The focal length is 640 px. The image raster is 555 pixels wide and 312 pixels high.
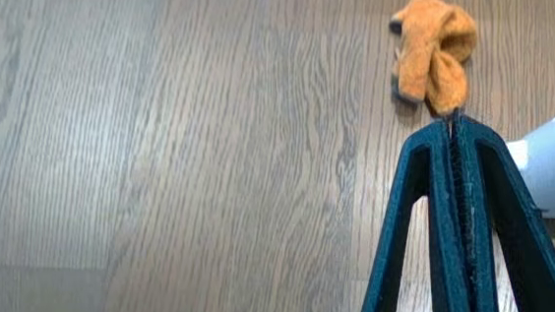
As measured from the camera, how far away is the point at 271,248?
685 mm

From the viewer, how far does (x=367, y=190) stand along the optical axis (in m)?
0.692

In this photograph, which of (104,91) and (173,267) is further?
(104,91)

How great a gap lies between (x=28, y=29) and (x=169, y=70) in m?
0.185

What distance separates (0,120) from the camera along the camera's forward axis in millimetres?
790

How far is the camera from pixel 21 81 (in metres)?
0.805

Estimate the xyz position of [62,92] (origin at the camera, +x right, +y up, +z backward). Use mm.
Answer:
(-243, 75, -793)

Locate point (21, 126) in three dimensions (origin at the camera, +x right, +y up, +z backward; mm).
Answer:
(-283, 34, -783)

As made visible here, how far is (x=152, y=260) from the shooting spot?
27.61 inches

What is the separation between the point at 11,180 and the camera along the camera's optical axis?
0.761m

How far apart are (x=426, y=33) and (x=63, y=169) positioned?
1.403 ft

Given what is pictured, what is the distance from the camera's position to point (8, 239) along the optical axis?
73.5cm

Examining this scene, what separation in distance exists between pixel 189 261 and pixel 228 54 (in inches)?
9.79

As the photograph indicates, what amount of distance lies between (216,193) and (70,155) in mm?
173

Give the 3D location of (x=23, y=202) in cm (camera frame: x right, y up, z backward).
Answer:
(-26.9, -5.0, -74.9)

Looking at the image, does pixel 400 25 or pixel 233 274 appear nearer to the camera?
pixel 233 274

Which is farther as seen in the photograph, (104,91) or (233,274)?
(104,91)

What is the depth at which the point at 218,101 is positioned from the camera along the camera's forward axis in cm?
75.7

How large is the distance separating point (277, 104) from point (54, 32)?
0.951 feet

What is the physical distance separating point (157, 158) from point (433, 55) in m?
0.327

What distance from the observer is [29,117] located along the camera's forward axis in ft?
2.578
